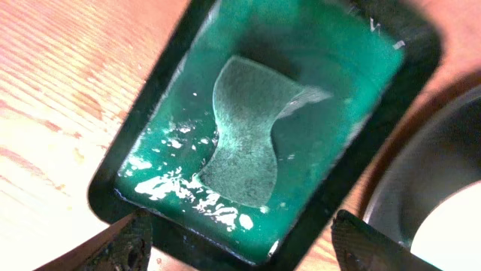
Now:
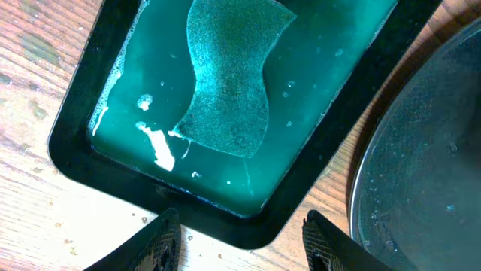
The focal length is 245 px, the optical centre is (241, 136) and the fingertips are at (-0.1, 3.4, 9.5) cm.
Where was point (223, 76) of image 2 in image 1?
[240, 137]
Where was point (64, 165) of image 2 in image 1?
[96, 207]
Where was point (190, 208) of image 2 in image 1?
[202, 251]
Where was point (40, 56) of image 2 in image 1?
[87, 111]
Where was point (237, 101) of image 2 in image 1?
[251, 158]
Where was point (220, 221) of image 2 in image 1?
[230, 267]
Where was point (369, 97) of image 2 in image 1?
[369, 160]
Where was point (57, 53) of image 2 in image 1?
[101, 109]
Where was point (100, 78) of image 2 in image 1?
[135, 132]
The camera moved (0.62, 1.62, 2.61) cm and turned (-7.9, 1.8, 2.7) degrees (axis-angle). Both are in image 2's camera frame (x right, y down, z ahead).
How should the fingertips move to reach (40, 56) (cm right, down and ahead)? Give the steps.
Match in image 1: (87, 111)
Lens distortion: small
Without the rotation = (87, 111) rotated by (7.9, -1.8, -2.7) degrees = (71, 83)
Shift in x = 71 - 40 = 31 px
Pixels from centre = 71 - 241 = -170 px
Depth = (focal length * move right - pixels from centre * move ahead) / shift = (245 * 0.62 - (-170) * 2.61) / 31 = (151.9 - (-443.7)) / 31 = 595.6 / 31 = 19.2 cm
Right of the camera ~ -16.1 cm
Down from the camera ~ -6.4 cm
Offset = (right, down, depth) - fingertips = (-16.1, -6.4, 19.2) - (-0.1, 3.4, 9.5) = (-16.0, -9.8, 9.7) cm
Between the fingers? no
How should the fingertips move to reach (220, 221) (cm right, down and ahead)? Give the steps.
Match in image 1: (230, 267)
Lens distortion: small
Without the rotation = (230, 267) rotated by (7.9, -1.8, -2.7) degrees = (228, 227)
Shift in x = 228 - 220 = 8 px, too small to triangulate
Depth by eye ~ 22.3 cm
Right of the camera = (x - centre x) * depth / focal length = (220 - 241) * 22.3 / 245 = -1.9 cm
Down from the camera = (y - centre y) * depth / focal length = (221 - 136) * 22.3 / 245 = 7.7 cm
Offset = (right, down, depth) - fingertips = (-1.9, 7.7, 22.3) - (-0.1, 3.4, 9.5) = (-1.8, 4.3, 12.8) cm
Between the fingers? no
